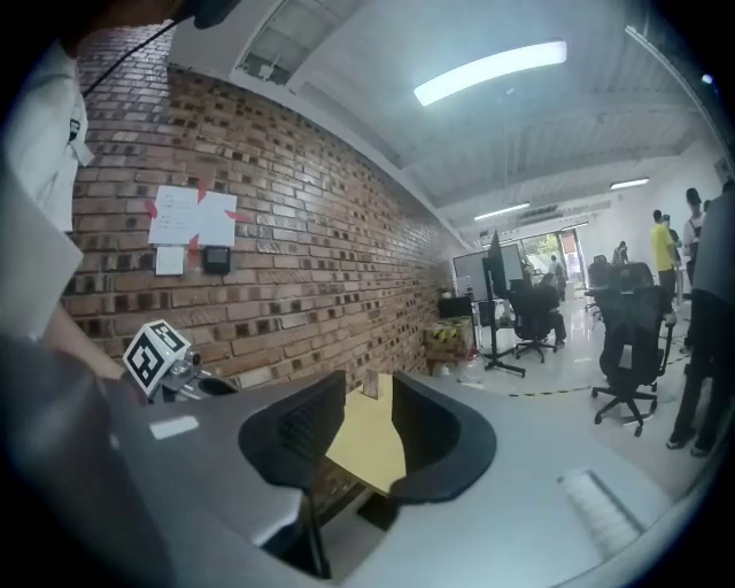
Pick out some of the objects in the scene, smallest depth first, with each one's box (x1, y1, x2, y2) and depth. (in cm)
1. small brown box: [363, 369, 380, 400]; 78.4 cm
2. cardboard box: [424, 317, 474, 359]; 148.5 cm
3. black monitor: [482, 231, 508, 299]; 175.7 cm
4. black monitor stand: [482, 299, 526, 378]; 191.0 cm
5. whiteboard: [501, 243, 524, 289]; 245.8 cm
6. whiteboard: [454, 252, 488, 301]; 295.7 cm

